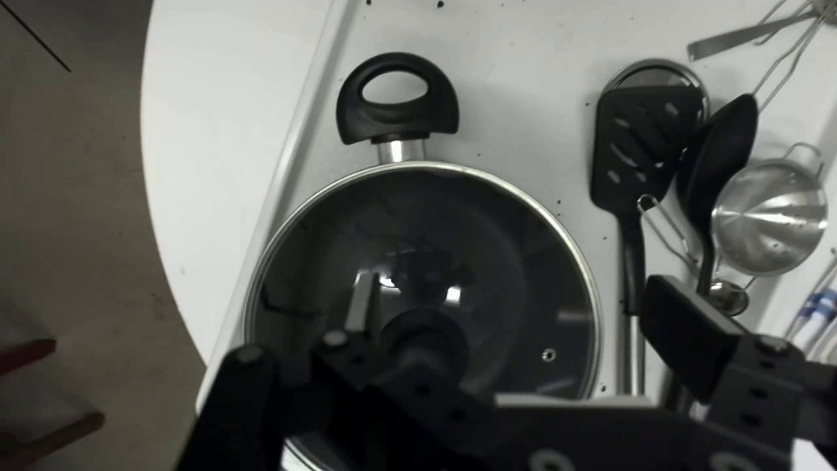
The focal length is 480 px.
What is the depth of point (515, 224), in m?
0.357
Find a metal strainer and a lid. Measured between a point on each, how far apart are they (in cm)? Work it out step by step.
Metal strainer: pixel (771, 216), depth ~ 36.7 cm
Lid: pixel (450, 229), depth ~ 39.8 cm
Difference across the image ~ 24.3 cm
Depth difference = 39.8 - 36.7 = 3.1 cm
Distance = sqrt(difference across the image**2 + depth difference**2) = sqrt(24.3**2 + 3.1**2) = 24.5 cm
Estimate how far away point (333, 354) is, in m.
0.111
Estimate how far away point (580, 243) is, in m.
0.438
